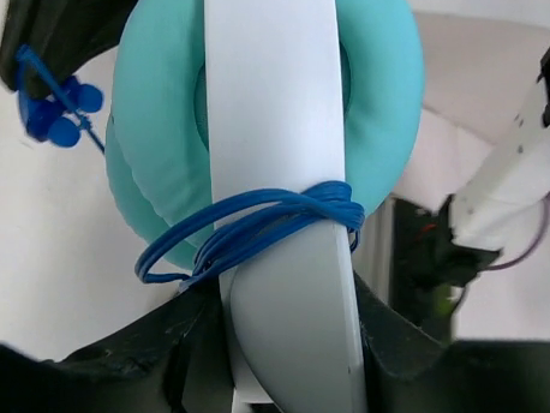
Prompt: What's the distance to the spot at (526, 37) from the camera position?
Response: 24.9 in.

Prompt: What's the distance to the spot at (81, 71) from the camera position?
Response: Close to 20.8 in.

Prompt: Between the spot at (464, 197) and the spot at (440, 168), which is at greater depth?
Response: The spot at (440, 168) is deeper.

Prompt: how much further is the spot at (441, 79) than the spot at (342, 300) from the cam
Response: By about 24.9 in.

